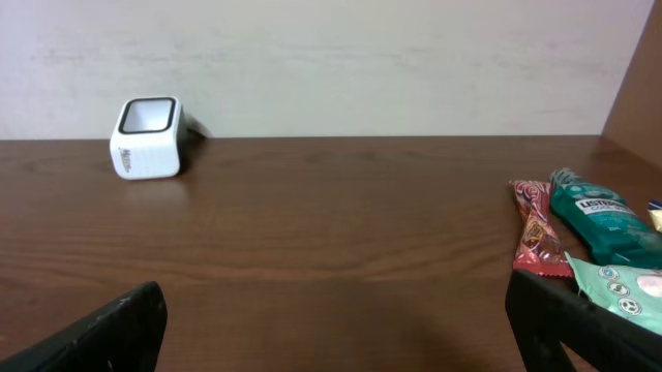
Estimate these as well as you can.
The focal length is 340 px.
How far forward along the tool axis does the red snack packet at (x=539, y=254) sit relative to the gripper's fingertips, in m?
0.197m more.

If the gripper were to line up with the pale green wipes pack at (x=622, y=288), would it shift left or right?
Hmm, right.

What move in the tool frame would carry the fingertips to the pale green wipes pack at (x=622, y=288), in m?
In the end effector's own frame, reaching the pale green wipes pack at (x=622, y=288) takes a move of 0.238m to the right, 0.118m down and 0.140m forward.

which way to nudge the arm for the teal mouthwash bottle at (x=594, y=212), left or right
I'm going with right.

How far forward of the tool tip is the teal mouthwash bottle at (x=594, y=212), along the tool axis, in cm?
Estimated 24.5cm.

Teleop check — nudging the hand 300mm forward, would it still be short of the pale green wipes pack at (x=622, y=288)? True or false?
False.

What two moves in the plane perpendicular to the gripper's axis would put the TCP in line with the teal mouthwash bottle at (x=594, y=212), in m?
The sideways and vertical offset from the gripper's axis to the teal mouthwash bottle at (x=594, y=212) is 0.286m to the right and 0.105m down.

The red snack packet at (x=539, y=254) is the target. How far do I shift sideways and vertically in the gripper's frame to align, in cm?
The sideways and vertical offset from the gripper's axis to the red snack packet at (x=539, y=254) is 20.5cm to the right and 12.6cm down.

